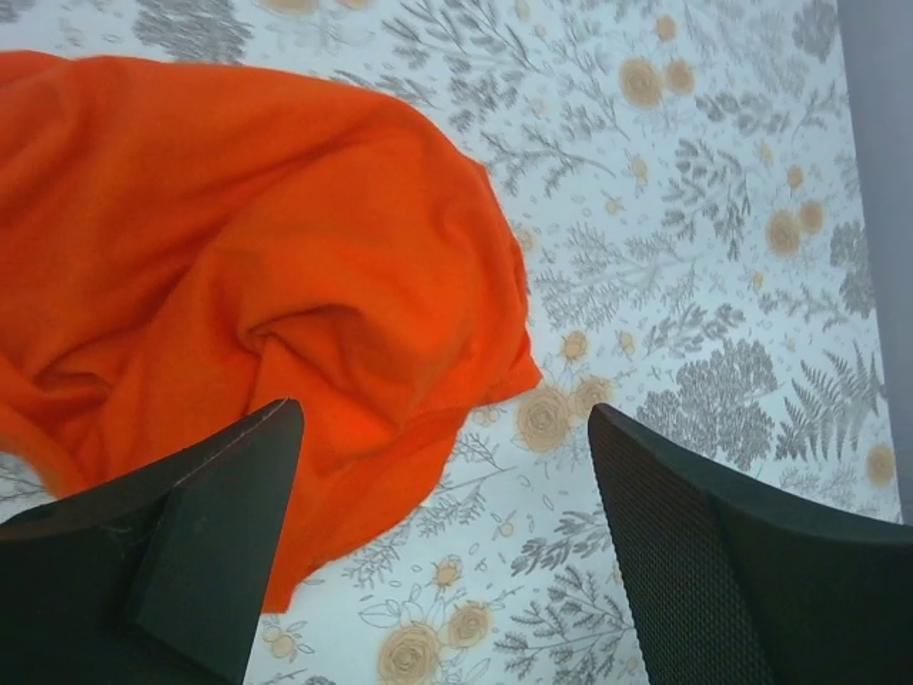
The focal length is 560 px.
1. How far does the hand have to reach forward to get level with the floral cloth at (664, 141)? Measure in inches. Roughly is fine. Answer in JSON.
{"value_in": 12}
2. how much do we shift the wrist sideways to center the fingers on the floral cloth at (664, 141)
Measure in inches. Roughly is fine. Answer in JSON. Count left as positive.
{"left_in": -7}
